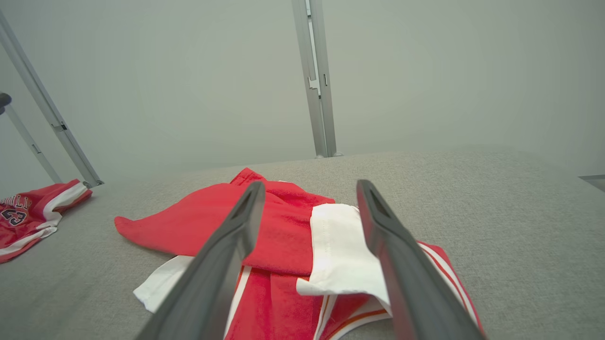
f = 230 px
(1) What's the distance from my viewpoint to the point at [268, 72]?
Solution: 0.714 metres
(2) Estimate the distance from the camera to the point at [255, 218].
Solution: 0.091 metres
(3) What is the distance between the camera and the point at [292, 60]?
Solution: 0.688 metres
(4) Pick the nearer of the point at [511, 274] and the point at [127, 202].
Solution: the point at [511, 274]
(5) Measure how far the point at [127, 202] and the point at [268, 72] are from each other.
Solution: 0.509 metres
(6) Range to the point at [240, 235]?
Solution: 0.079 metres
(7) The point at [519, 86] — depth?
Solution: 0.644 metres
